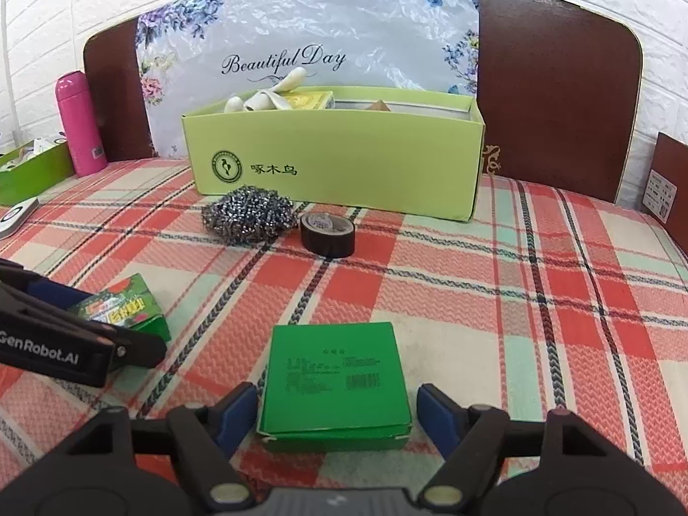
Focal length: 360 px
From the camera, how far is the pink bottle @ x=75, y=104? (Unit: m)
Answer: 0.424 m
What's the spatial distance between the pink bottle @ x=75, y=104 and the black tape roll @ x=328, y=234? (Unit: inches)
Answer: 21.5 in
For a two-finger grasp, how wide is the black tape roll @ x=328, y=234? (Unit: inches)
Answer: 1.6 in
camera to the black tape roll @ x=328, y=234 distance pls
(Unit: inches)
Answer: 9.8 in
